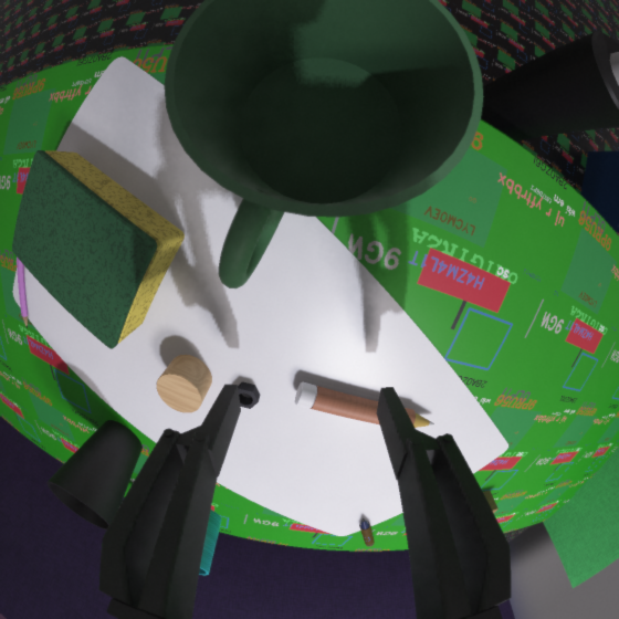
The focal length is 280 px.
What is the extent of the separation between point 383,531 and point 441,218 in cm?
37.3

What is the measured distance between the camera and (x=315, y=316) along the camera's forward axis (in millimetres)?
164

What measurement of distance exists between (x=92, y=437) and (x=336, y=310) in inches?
9.75

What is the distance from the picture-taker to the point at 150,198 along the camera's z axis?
0.14 metres

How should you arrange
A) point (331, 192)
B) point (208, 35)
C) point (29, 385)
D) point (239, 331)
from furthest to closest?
point (29, 385)
point (239, 331)
point (331, 192)
point (208, 35)

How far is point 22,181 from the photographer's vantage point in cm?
12.6

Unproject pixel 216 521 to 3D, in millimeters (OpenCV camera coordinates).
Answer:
(-114, 258, 259)

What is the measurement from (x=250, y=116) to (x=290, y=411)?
0.623ft

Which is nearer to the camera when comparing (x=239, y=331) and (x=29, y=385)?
(x=239, y=331)

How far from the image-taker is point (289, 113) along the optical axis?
118mm

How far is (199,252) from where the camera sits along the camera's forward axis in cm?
15.1

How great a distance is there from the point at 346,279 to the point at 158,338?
0.13 m

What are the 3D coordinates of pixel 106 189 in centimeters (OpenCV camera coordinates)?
(-11.3, -6.7, 11.7)

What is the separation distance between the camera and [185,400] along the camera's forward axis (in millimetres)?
163

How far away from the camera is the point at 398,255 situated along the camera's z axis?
0.492ft

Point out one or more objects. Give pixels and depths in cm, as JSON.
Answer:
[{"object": "pencil", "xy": [22, 291], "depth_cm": 15.6}, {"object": "nut", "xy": [251, 390], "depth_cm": 17.7}, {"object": "cup", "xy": [98, 473], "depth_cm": 15.4}, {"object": "sponge", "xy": [92, 244], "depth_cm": 11.1}, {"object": "marker", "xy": [346, 405], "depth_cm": 17.2}, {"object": "mug", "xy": [320, 108], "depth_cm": 11.7}]

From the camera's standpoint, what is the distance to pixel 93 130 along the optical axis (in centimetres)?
11.8

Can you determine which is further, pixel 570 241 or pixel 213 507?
pixel 213 507
